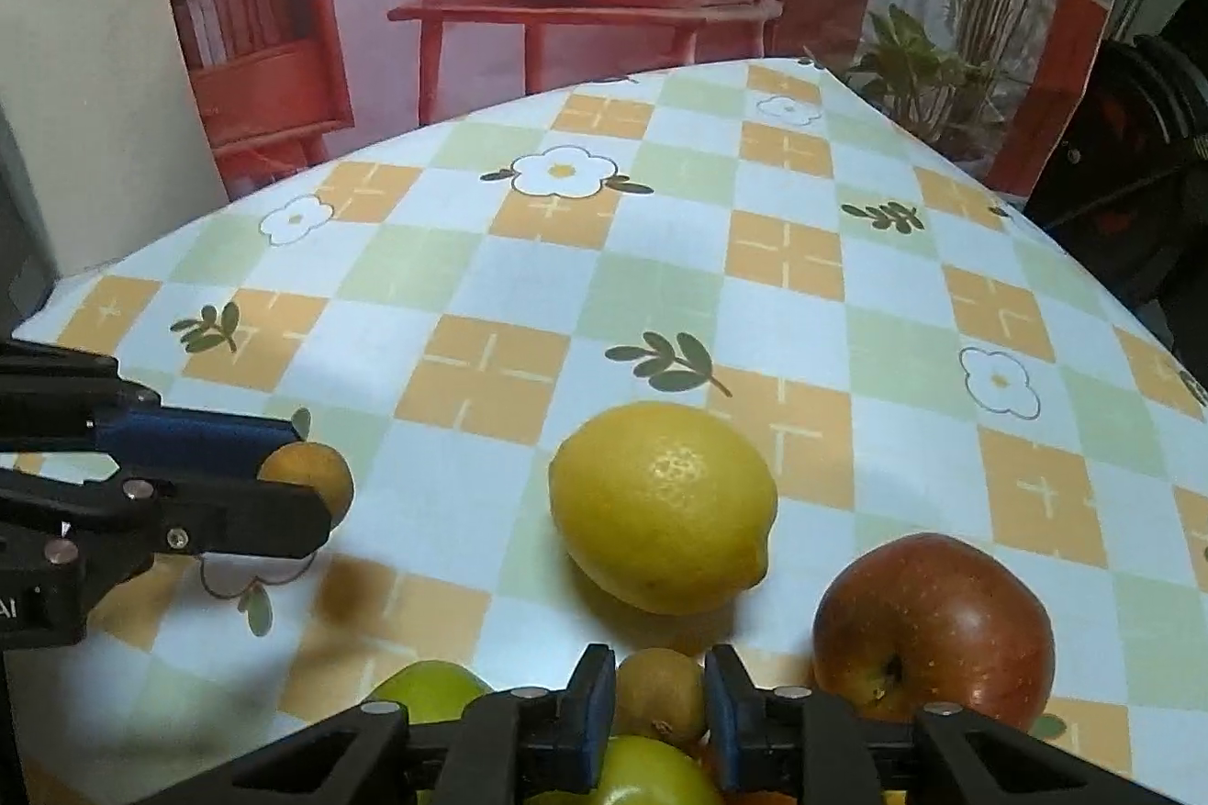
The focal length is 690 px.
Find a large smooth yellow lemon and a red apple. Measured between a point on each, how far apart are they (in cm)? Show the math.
Large smooth yellow lemon: pixel (660, 506), depth ≈ 16.4 cm
Red apple: pixel (933, 625), depth ≈ 14.4 cm
Gap across the image ≈ 6.7 cm
Depth gap = 16.4 − 14.4 = 2.0 cm
Distance = √(gap across the image² + depth gap²) = √(6.7² + 2.0²) = 7.0 cm
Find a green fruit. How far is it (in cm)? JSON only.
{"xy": [430, 691], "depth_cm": 13.8}
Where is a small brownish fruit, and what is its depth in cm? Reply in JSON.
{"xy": [660, 695], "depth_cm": 14.7}
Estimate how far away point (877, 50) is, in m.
0.719
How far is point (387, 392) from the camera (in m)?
0.236
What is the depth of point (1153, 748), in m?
0.181
